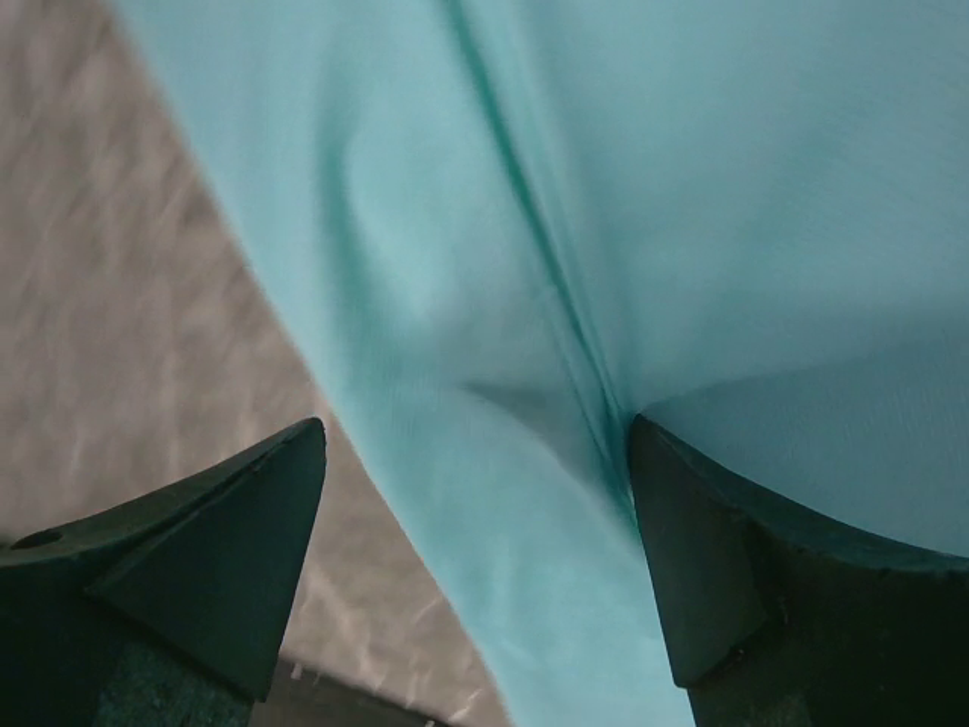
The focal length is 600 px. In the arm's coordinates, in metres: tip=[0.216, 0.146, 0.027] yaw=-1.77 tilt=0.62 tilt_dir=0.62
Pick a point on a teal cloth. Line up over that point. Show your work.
Teal cloth: pixel (530, 223)
Going straight down, the gripper lands at: (511, 399)
Offset right in the picture ≈ 0.003 m
Offset up in the picture ≈ 0.049 m
Picture right, in the arm's axes = (cos(yaw), sin(yaw)) = (cos(-1.77), sin(-1.77)) = (-0.198, -0.980)
Picture up, in the arm's axes = (-sin(yaw), cos(yaw)) = (0.980, -0.198)
Move = offset right × picture right + offset up × picture up = 0.003 × (-0.198, -0.980) + 0.049 × (0.980, -0.198) = (0.047, -0.013) m
Target = tip + move = (0.216, 0.146) + (0.047, -0.013) = (0.263, 0.133) m
Length of the move = √(0.047² + (-0.013)²) = 0.049 m
Lined up before moving (within 0.02 m)? 0.049 ≥ 0.02, so no
